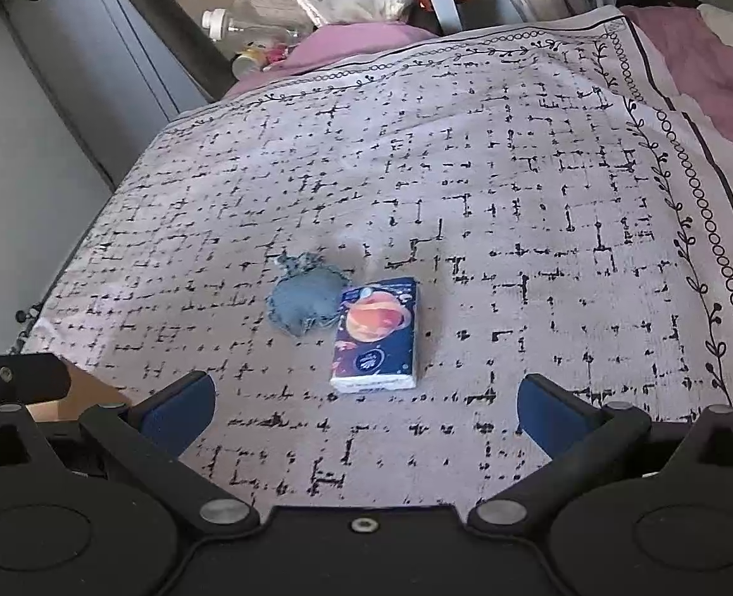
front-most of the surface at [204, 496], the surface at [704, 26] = The surface at [204, 496]
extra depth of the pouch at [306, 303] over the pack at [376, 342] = 52 mm
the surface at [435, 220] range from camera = 368 mm
